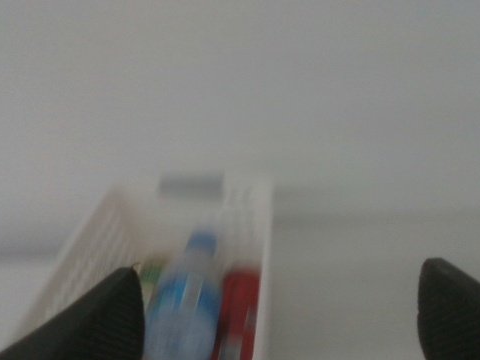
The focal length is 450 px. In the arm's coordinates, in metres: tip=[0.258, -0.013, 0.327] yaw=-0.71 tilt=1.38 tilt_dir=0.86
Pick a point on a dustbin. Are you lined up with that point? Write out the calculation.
Dustbin: pixel (250, 216)
Spot straight below the gripper: below the picture
Gap right in the picture ≈ -0.028 m
Gap up in the picture ≈ 0.327 m
Picture right, in the arm's axes = (cos(yaw), sin(yaw)) = (cos(-0.71), sin(-0.71)) = (0.758, -0.652)
Picture up, in the arm's axes = (-sin(yaw), cos(yaw)) = (0.652, 0.758)
Move = gap right · picture right + gap up · picture up = -0.028 · (0.758, -0.652) + 0.327 · (0.652, 0.758) = (0.192, 0.266) m
Goal = tip + move = (0.258, -0.013) + (0.192, 0.266) = (0.450, 0.253) m
Distance to move = √(0.192² + 0.266²) = 0.328 m
Lined up (within 0.02 m)? 0.328 ≥ 0.02, so no
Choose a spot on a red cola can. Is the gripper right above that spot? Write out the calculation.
Red cola can: pixel (236, 306)
Spot straight below the gripper: below the picture
Gap right in the picture ≈ -0.041 m
Gap up in the picture ≈ 0.224 m
Picture right, in the arm's axes = (cos(yaw), sin(yaw)) = (cos(-0.71), sin(-0.71)) = (0.758, -0.652)
Picture up, in the arm's axes = (-sin(yaw), cos(yaw)) = (0.652, 0.758)
Move = gap right · picture right + gap up · picture up = -0.041 · (0.758, -0.652) + 0.224 · (0.652, 0.758) = (0.115, 0.197) m
Goal = tip + move = (0.258, -0.013) + (0.115, 0.197) = (0.373, 0.184) m
Distance to move = √(0.115² + 0.197²) = 0.228 m
Lined up (within 0.02 m)? 0.228 ≥ 0.02, so no
